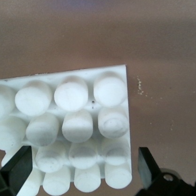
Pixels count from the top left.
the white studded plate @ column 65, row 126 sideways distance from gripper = left 0.7 inches
